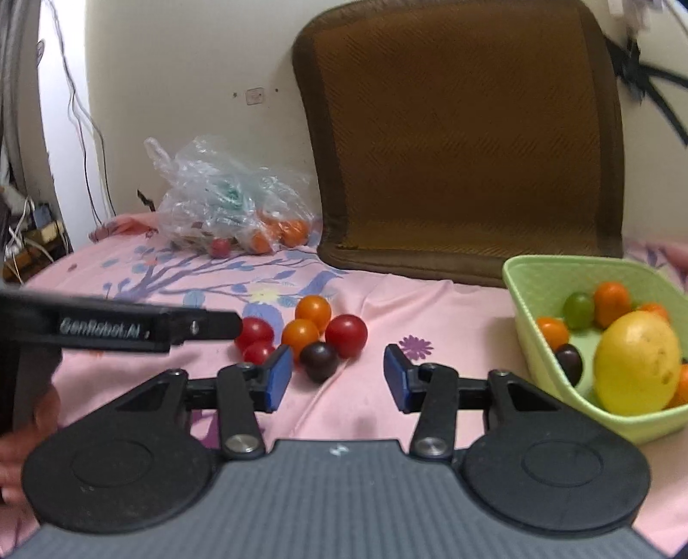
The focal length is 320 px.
Q: Calculate the distance from the dark tomato at pixel (319, 361) to the green basket at pixel (541, 274). Report lengths in inches. A rough figure will do. Tell me briefly.
A: Roughly 7 inches in a straight line.
Q: Width of the dark tomato please. Report lengths in inches. A rough figure will do. Tell me briefly.
A: 1 inch
Q: Which is farther from the spot the photo was taken from, the brown cushion or the pink sheet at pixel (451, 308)? Tell me briefly.
A: The brown cushion is further away.
Q: How far is the dark tomato from where the picture was taken in inches? A rough figure will do. Tell me briefly.
A: Approximately 8 inches.
